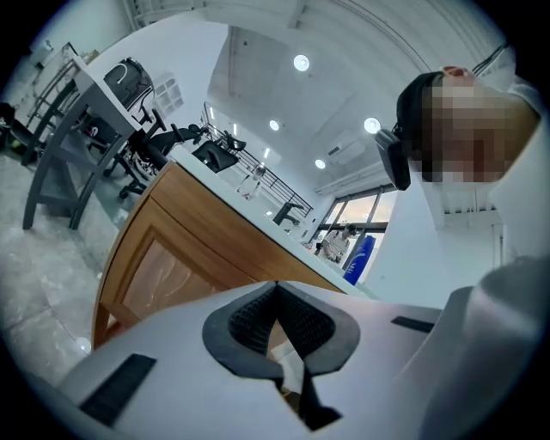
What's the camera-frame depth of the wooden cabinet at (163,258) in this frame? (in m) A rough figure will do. About 0.2 metres
